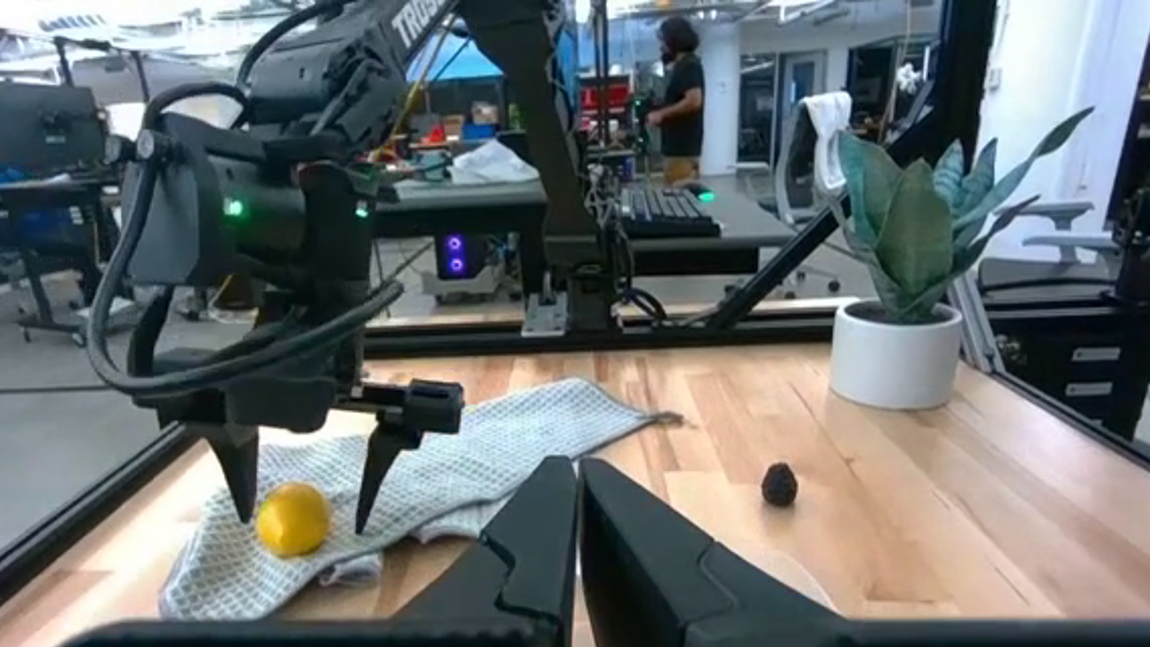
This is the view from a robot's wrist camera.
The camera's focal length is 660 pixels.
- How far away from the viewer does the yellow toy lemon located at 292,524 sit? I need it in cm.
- Approximately 39.5 centimetres.
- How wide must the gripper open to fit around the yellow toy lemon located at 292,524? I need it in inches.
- My estimate is 1.7 inches.
